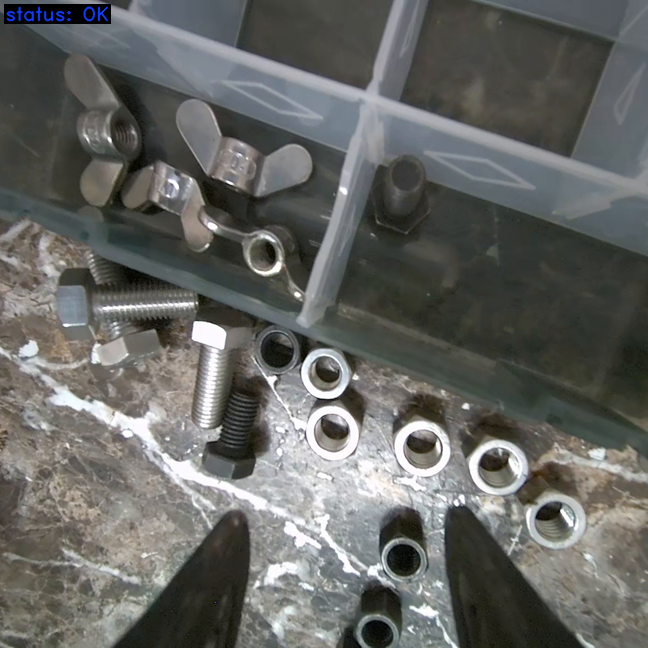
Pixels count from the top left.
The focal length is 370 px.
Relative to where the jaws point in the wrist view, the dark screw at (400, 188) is 2.8 inches up.
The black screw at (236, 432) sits 6.4 inches from the camera.
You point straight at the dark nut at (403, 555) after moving 1.1 inches to the right and 3.1 inches down.
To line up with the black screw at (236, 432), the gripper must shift left.
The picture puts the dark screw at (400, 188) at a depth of 4.6 inches.
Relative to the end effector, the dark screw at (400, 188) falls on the right.
